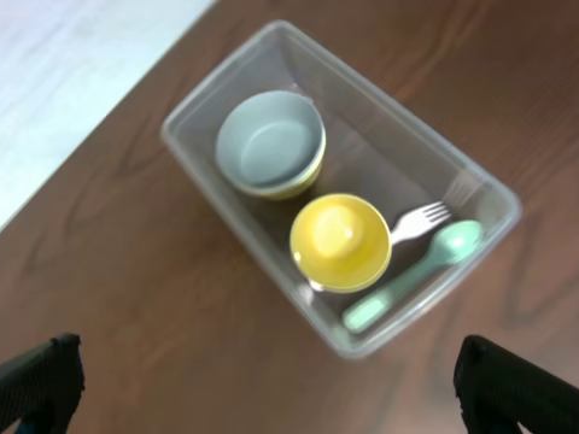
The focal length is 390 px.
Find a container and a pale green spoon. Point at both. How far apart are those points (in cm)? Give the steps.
Container: at (393, 164), depth ≈ 44.8 cm
Pale green spoon: at (455, 245), depth ≈ 37.6 cm
Gap across the image ≈ 9.5 cm
Depth gap = 44.8 − 37.6 = 7.2 cm
Distance = √(gap across the image² + depth gap²) = √(9.5² + 7.2²) = 11.9 cm
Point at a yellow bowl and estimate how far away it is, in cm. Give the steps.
Position in the image: (339, 234)
Opposite edges: (291, 243), (390, 243)
Span in the image = 390 − 291 = 99 px
Actual span ≈ 9.2 cm
Depth = focal length × actual span ÷ span in the image = 390 × 9.2 ÷ 99 = 36.2 cm
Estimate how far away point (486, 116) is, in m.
0.434
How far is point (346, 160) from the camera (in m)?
0.467
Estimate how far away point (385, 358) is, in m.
0.387
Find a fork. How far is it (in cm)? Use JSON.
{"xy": [417, 222], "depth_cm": 41.6}
